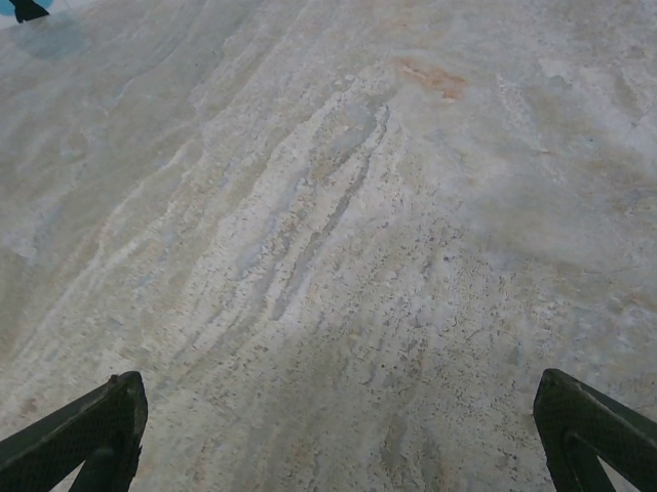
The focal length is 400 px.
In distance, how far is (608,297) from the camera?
0.13 metres

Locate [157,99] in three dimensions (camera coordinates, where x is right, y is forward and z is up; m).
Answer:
(-0.122, 0.279, 0.103)

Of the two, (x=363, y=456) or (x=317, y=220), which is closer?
(x=363, y=456)

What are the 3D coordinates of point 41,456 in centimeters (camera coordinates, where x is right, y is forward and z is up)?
(-4.6, 6.3, -3.3)

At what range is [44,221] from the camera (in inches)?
8.86

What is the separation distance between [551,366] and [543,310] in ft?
0.06

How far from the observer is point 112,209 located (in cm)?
21.9

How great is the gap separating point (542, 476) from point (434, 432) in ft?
0.10

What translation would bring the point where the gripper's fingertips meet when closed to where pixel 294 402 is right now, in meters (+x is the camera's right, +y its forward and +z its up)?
(-0.015, 0.041, -0.018)

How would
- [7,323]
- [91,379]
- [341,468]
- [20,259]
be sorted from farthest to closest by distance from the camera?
[20,259], [7,323], [91,379], [341,468]

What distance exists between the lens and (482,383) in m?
0.13

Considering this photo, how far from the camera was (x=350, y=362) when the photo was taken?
14.0 cm

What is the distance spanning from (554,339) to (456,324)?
31 mm

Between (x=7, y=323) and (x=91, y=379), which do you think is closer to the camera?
(x=91, y=379)

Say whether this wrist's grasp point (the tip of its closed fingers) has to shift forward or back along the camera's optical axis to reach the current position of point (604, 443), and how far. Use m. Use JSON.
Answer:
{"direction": "back", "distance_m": 0.024}

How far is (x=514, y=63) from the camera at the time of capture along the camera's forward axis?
0.712 feet

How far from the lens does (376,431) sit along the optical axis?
12.5 cm

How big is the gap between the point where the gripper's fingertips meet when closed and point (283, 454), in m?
0.05

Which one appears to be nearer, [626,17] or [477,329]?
[477,329]

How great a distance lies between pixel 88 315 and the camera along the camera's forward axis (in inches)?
7.01

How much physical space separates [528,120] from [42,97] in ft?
1.18

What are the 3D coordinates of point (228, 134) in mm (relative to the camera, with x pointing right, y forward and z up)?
(-61, 235, 66)

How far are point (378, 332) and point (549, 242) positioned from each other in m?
0.07

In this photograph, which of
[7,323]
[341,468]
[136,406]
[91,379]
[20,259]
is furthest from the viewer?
[20,259]

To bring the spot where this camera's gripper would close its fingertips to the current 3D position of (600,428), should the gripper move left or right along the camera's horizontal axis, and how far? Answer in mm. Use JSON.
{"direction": "right", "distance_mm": 46}

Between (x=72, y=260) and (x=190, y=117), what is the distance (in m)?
0.11

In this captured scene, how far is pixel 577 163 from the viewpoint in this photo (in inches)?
6.64
